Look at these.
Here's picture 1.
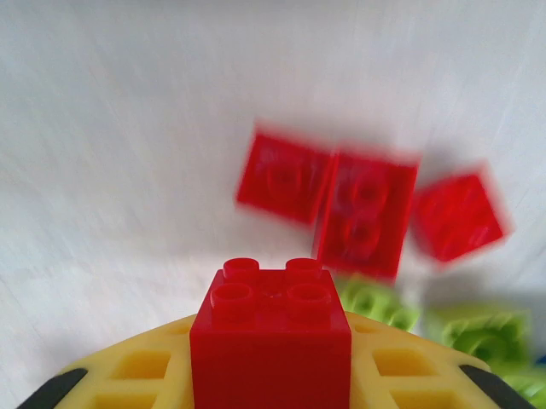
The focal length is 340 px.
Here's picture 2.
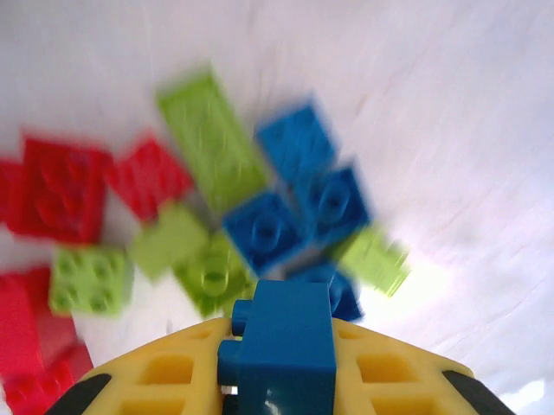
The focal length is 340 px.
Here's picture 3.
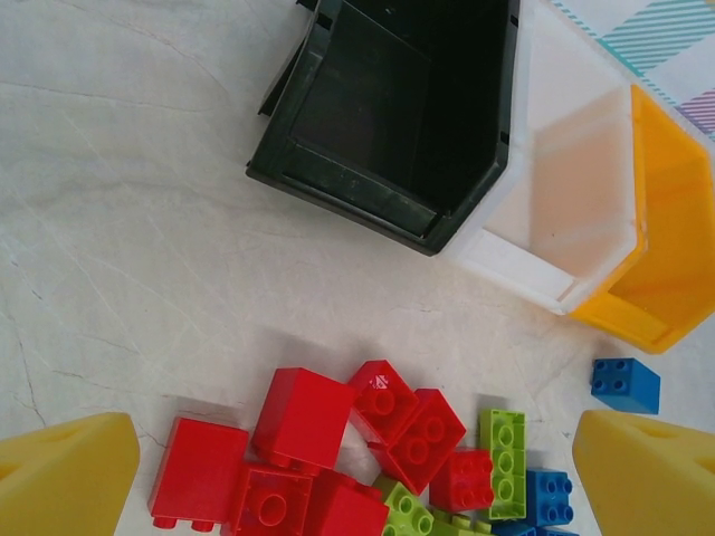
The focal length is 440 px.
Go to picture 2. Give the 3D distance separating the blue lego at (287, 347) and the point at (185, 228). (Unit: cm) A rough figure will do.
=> Looks like 9 centimetres.
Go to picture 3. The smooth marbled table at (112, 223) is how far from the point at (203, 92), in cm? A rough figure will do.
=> Best guess: 9 centimetres.
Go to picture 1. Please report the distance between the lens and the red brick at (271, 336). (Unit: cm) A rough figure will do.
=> About 6 centimetres from the camera.
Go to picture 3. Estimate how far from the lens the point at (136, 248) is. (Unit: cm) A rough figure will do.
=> About 21 centimetres.
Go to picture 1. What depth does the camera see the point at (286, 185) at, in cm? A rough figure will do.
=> I'd estimate 13 centimetres.
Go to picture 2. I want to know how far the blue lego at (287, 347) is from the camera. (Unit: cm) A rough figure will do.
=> 7 centimetres from the camera.
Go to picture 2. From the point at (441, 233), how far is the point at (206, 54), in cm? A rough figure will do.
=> approx 16 centimetres
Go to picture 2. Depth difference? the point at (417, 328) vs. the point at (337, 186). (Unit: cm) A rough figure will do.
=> By about 3 centimetres.
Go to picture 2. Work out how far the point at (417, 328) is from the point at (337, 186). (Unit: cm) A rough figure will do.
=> Somewhere around 10 centimetres.
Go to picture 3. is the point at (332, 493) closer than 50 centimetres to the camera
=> Yep.
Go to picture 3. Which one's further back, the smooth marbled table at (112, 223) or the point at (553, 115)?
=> It would be the point at (553, 115).
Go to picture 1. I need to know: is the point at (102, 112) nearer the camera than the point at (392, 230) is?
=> Nope.
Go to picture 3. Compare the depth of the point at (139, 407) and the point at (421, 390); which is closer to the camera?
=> The point at (139, 407).
